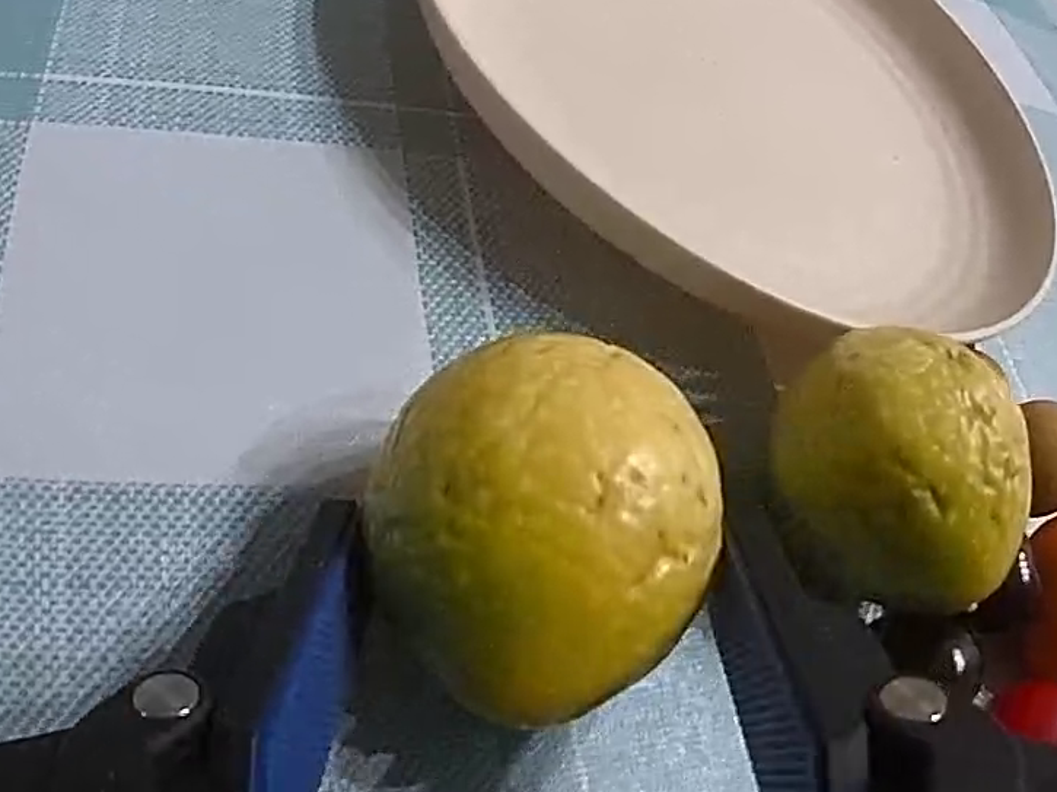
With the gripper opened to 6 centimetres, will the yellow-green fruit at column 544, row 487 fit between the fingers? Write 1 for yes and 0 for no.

1

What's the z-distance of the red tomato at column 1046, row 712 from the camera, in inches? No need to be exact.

5 inches.

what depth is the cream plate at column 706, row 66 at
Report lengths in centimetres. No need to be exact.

24 centimetres.

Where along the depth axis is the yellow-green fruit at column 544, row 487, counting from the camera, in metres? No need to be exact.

0.10 metres.

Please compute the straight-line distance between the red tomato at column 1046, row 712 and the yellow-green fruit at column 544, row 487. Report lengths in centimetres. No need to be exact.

11 centimetres.

